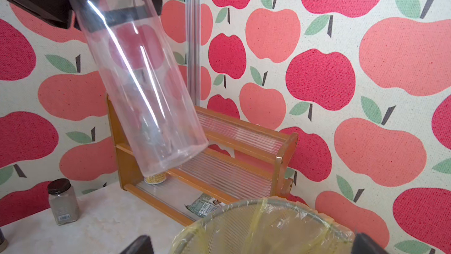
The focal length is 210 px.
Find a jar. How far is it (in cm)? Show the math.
Pixel: (63, 197)
Edges: (56, 179), (68, 222)
Apparent size = √((68 − 56)² + (222 − 179)²) = 45 px
Actual size ≈ 11.1 cm
Distance = focal length × actual size / apparent size = 210 × 11.1 / 45 = 51.8 cm
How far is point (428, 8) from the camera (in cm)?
39.4
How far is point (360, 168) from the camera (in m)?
0.53
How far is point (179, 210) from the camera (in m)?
0.62
